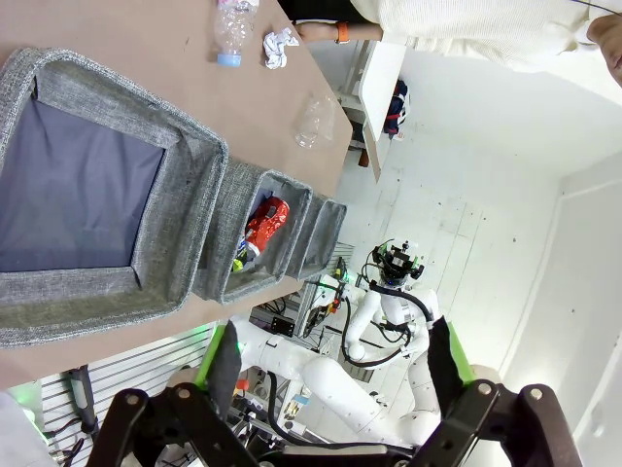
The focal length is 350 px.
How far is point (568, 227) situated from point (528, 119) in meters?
1.25

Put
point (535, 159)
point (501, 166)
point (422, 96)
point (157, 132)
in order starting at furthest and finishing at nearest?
point (501, 166)
point (535, 159)
point (422, 96)
point (157, 132)

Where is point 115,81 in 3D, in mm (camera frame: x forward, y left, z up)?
(218, 151, 119)

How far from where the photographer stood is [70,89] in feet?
0.80

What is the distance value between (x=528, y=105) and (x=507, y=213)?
5.002ft

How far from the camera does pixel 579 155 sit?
8.544 feet

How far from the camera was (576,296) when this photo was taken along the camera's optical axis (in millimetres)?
2357

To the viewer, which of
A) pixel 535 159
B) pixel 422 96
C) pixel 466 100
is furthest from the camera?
pixel 535 159

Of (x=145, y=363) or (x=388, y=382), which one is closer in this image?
(x=145, y=363)

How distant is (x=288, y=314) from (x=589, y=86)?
2580 mm

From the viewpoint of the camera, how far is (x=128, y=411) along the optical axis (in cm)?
8.3

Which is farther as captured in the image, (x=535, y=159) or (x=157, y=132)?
(x=535, y=159)

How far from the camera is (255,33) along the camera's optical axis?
48.8 centimetres

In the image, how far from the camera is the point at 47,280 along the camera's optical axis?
0.941 feet

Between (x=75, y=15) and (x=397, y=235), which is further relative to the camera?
(x=397, y=235)

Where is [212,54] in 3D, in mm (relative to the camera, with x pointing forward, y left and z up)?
(421, 140, 251)

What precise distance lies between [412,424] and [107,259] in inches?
34.38

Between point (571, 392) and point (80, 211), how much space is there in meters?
2.85

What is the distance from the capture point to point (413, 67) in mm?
2457

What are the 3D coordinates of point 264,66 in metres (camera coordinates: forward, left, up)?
(0.553, 0.087, 0.296)

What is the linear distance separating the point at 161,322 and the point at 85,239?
0.23m

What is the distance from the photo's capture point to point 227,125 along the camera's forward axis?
0.52m

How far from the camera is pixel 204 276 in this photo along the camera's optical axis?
51.7cm
